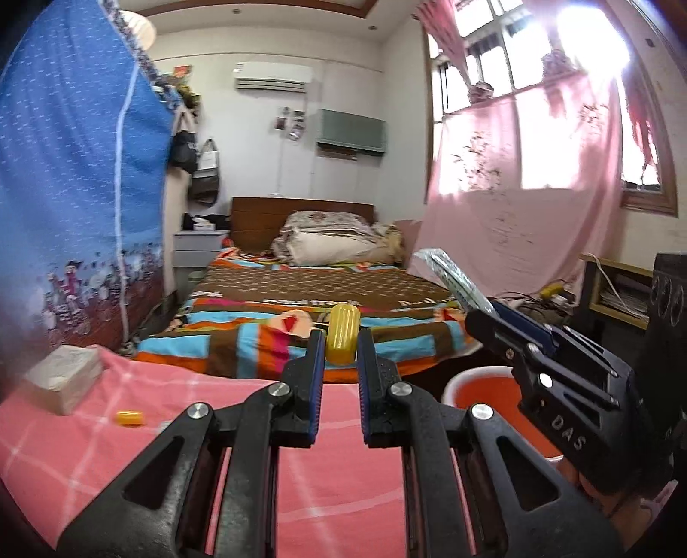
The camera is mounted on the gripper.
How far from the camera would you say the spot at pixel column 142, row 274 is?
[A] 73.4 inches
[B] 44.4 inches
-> B
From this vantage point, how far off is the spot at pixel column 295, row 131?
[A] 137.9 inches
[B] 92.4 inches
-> B
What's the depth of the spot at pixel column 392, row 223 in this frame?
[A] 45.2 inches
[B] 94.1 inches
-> B
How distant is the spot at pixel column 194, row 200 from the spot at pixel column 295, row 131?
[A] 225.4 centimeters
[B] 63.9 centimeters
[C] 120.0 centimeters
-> C
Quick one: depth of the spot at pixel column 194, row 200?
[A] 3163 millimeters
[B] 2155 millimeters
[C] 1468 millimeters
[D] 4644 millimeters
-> B
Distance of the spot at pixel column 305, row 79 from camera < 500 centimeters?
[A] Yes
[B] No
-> A
